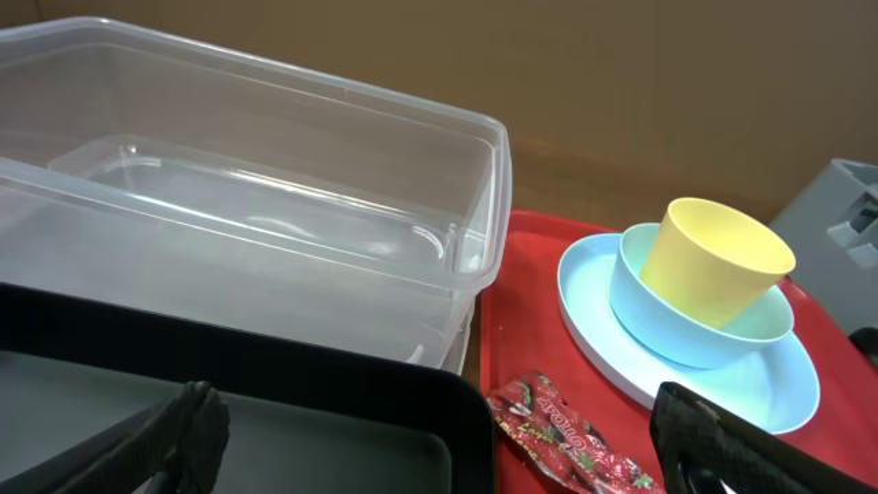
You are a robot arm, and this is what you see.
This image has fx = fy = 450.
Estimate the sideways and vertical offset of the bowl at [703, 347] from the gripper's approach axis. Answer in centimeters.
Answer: Right: 16.9cm, down: 11.0cm
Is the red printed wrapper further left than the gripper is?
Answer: Nope
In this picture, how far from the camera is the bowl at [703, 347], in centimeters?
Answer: 28.3cm
